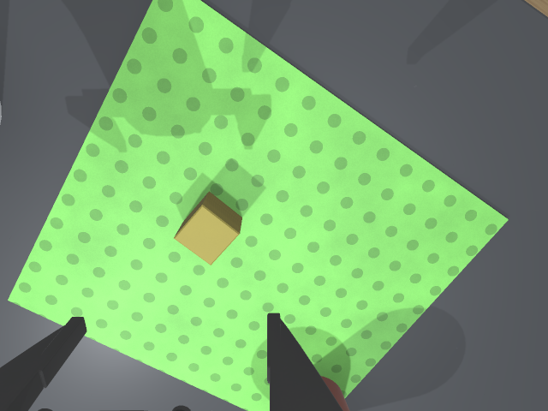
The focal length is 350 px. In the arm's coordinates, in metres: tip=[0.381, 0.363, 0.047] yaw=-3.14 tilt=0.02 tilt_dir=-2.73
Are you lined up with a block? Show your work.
Block: pixel (209, 229)
Spot straight below the gripper: (208, 236)
Error right in the picture: about 0.001 m
Error up in the picture: about 0.005 m
Picture right, in the arm's axes = (cos(yaw), sin(yaw)) = (cos(-3.14), sin(-3.14)) = (-1.000, -0.002)
Picture up, in the arm's axes = (-sin(yaw), cos(yaw)) = (0.002, -1.000)
Move = error right * picture right + error up * picture up = 0.001 * (-1.000, -0.002) + 0.005 * (0.002, -1.000) = (-0.001, -0.005) m
Target = tip + move = (0.381, 0.363) + (-0.001, -0.005) = (0.380, 0.358) m
Distance to move = sqrt((-0.001)^2 + (-0.005)^2) = 0.005 m
Lined up (within 0.02 m)? 0.005 < 0.02, so yes
